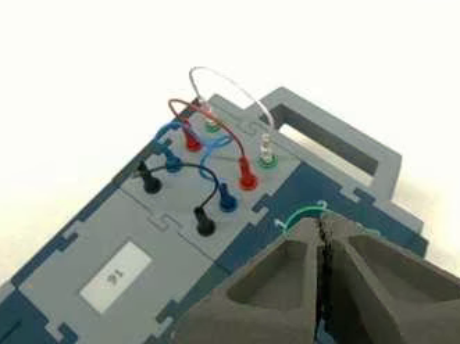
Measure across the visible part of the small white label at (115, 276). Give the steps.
True span ~ 4.9 cm
Edges: (90, 304), (140, 250)
Span in the image = sqrt((140 - 90)**2 + (304 - 250)**2) = 74 px
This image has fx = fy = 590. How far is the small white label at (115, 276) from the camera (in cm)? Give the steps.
Depth = focal length * true span / span in the image = 590 * 4.9 / 74 = 39.1 cm
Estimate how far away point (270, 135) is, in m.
0.472
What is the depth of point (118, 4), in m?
0.695
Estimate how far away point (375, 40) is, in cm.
62.3
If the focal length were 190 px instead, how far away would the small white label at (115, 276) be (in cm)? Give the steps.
Depth = focal length * true span / span in the image = 190 * 4.9 / 74 = 12.6 cm
